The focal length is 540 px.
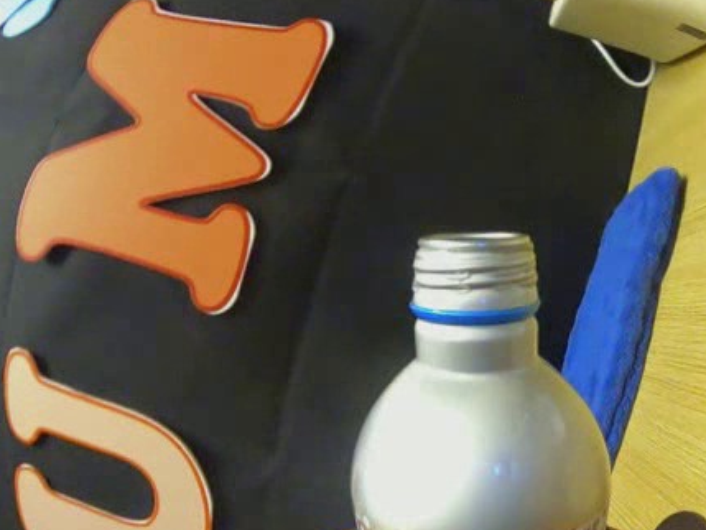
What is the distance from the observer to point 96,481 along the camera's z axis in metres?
0.520

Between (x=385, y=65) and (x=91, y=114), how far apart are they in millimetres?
350

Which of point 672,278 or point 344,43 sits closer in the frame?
point 672,278

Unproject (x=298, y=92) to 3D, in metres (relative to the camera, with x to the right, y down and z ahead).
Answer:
(-0.066, -0.210, 0.543)

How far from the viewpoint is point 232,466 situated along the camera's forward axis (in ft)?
1.664

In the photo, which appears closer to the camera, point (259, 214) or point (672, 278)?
point (672, 278)

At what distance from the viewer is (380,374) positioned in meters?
0.515

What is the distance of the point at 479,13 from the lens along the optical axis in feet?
1.728

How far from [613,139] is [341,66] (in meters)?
0.322

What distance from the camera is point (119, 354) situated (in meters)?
0.526

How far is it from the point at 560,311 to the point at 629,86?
0.331 metres

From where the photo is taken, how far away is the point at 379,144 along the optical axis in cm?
54.1

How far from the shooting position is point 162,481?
511 mm

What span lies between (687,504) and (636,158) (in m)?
0.456

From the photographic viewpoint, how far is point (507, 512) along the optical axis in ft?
0.278

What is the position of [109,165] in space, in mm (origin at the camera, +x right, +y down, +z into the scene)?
(-278, -131, 542)

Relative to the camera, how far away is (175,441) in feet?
1.679

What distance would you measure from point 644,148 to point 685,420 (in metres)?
0.386

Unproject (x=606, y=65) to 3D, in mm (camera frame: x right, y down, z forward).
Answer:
(286, -285, 541)

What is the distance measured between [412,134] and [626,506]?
447mm
